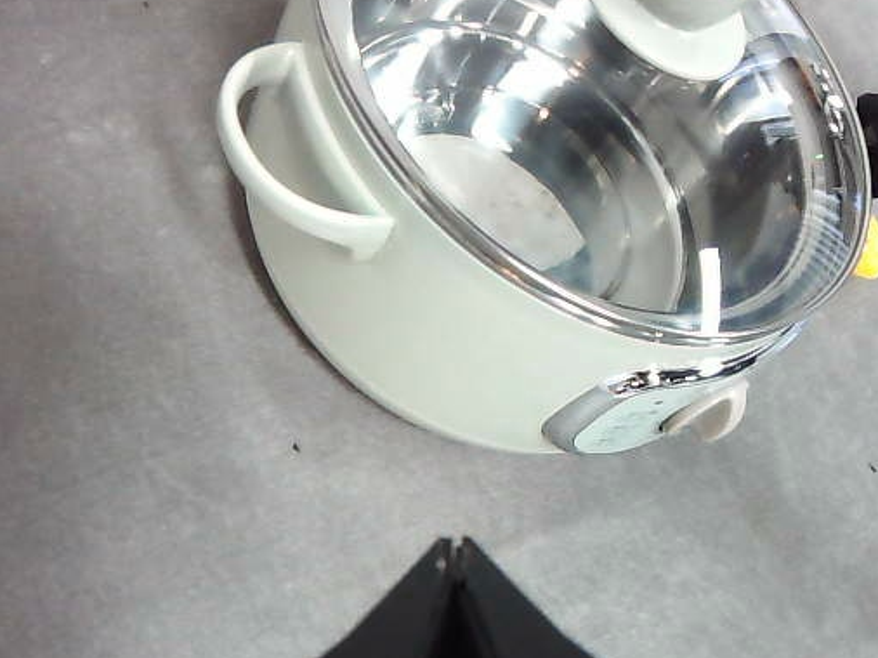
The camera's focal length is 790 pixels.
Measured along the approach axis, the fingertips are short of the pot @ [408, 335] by 0.166 m.
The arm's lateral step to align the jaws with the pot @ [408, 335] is 0.017 m left.
